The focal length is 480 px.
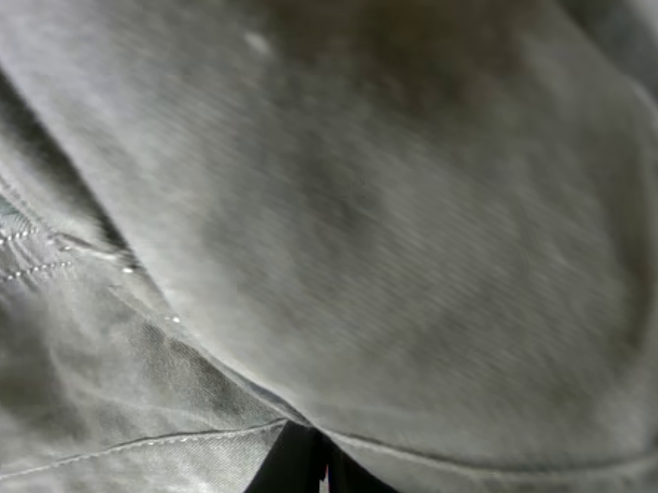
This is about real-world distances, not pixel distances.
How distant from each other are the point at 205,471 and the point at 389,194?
0.355 feet

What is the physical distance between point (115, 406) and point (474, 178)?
5.36 inches

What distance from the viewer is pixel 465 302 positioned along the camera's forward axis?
0.10m

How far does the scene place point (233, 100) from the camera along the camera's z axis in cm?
9.9

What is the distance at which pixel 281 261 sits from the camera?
10.3 centimetres

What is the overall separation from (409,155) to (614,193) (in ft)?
0.14

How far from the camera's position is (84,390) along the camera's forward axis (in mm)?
161

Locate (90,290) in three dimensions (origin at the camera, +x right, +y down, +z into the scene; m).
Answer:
(-0.076, 0.014, 0.151)

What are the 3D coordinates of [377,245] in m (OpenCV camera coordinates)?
(0.010, 0.000, 0.099)

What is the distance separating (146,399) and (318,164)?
0.10 meters

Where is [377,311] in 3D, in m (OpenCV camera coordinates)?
(0.010, 0.014, 0.101)

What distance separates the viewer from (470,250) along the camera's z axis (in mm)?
97

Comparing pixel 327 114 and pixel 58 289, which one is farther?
pixel 58 289

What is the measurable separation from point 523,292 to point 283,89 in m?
0.06

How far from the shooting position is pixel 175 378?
14.6 centimetres

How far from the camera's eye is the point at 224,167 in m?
0.10

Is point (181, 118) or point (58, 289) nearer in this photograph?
point (181, 118)

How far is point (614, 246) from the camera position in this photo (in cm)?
9.7

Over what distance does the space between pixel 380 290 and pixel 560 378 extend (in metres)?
0.04

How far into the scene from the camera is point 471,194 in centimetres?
9.6
